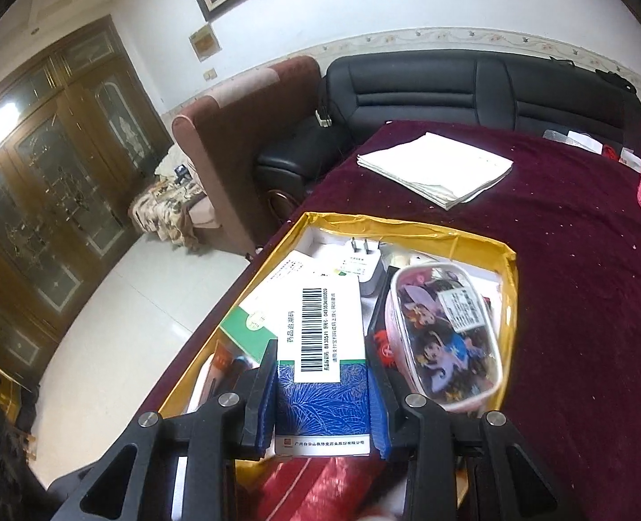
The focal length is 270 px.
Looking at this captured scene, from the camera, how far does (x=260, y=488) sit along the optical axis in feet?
0.388

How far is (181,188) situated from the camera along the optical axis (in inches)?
69.95

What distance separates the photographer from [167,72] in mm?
1948

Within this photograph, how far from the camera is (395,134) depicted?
492mm

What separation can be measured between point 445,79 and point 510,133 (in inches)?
33.93

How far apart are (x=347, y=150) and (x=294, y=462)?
138.6cm

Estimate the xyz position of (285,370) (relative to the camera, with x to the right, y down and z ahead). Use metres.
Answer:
(-0.013, 0.041, 0.097)

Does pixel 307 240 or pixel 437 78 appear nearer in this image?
pixel 307 240

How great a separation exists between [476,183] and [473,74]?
1.070 m

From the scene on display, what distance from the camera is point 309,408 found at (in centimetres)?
8.8

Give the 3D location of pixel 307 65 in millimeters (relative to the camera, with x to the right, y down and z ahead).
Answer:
(-78, -1196, 1361)

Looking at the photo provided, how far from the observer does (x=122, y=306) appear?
1.782m

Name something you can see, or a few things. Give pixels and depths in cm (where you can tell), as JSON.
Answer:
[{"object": "maroon tablecloth", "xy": [566, 304]}, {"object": "blue medicine box", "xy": [322, 370], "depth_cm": 9.6}]

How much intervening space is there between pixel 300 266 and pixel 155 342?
1.603 metres

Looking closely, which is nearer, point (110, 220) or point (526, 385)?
point (526, 385)

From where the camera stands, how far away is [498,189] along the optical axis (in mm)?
308

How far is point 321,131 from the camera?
130.4 cm

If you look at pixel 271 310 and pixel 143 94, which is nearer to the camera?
pixel 271 310
